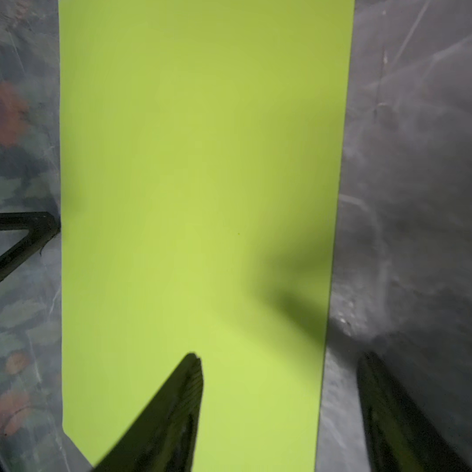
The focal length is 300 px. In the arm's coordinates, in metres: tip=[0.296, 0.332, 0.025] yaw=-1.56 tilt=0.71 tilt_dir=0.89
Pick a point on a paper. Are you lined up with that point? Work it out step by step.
Paper: pixel (201, 149)
Where the gripper would land if it went straight down: (299, 347)
Error right in the image ≈ -0.047 m
Error up in the image ≈ 0.070 m
Image right, in the arm's axes = (cos(yaw), sin(yaw)) = (cos(-1.56), sin(-1.56)) = (0.011, -1.000)
Image up, in the arm's axes = (-sin(yaw), cos(yaw)) = (1.000, 0.011)
Move = error right × image right + error up × image up = -0.047 × (0.011, -1.000) + 0.070 × (1.000, 0.011) = (0.069, 0.048) m
Goal = tip + move = (0.296, 0.332) + (0.069, 0.048) = (0.365, 0.380) m
Length of the move = √(0.069² + 0.048²) = 0.084 m
Lined up (within 0.02 m)? 0.084 ≥ 0.02, so no
